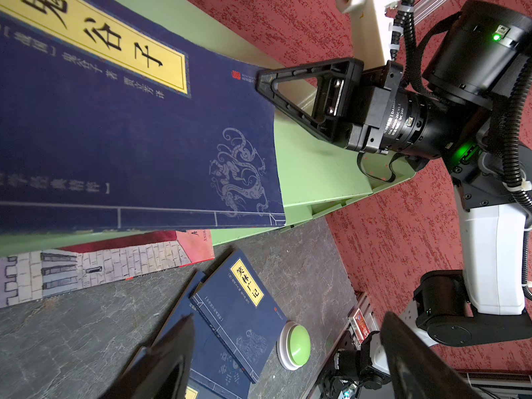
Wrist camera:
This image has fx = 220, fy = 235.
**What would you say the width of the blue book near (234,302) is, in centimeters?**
approx. 18.4 cm

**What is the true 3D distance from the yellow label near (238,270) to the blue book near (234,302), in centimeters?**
approx. 5.6 cm

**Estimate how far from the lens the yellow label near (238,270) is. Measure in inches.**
approx. 17.7 in

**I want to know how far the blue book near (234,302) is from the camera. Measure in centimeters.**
approx. 41.9 cm

